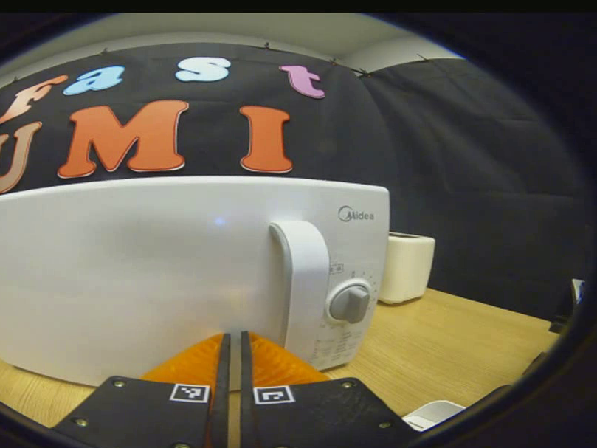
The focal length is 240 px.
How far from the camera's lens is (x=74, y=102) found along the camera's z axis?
0.402 metres

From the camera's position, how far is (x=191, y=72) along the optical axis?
61.1 cm

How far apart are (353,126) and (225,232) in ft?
2.883

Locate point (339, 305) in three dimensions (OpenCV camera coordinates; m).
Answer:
(0.033, 0.067, 0.166)

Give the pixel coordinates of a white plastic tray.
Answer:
(434, 414)

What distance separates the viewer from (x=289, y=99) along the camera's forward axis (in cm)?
73.5

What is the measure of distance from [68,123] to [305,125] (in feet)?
2.659

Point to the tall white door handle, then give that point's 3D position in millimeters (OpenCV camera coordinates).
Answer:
(305, 291), at (5, 43, 130)

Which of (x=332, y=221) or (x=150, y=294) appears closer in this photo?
(x=150, y=294)

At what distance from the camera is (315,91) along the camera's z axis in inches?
31.53

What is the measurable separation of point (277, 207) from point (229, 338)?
3.79 inches

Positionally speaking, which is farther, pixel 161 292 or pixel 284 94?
pixel 284 94

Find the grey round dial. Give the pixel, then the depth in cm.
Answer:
(350,303), 16.6 cm

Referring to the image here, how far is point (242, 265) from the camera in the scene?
13.2 centimetres

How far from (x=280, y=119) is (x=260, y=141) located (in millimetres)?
122

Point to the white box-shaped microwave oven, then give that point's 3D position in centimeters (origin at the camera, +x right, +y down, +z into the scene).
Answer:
(142, 269), at (-8.5, 2.8, 10.7)

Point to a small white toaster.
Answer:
(408,267)

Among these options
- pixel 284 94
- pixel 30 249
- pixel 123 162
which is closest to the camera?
pixel 30 249

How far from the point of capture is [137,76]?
1.693 ft

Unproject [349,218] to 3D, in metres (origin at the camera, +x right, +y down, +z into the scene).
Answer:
(0.037, -0.005, 0.165)

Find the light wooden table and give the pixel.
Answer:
[444, 334]

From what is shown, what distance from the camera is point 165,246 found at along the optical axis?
112 millimetres

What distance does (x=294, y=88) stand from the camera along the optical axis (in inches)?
29.39
